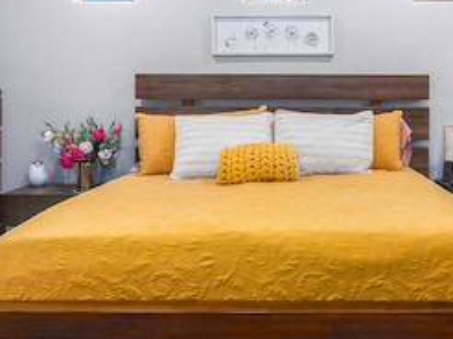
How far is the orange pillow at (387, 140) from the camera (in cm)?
346.1
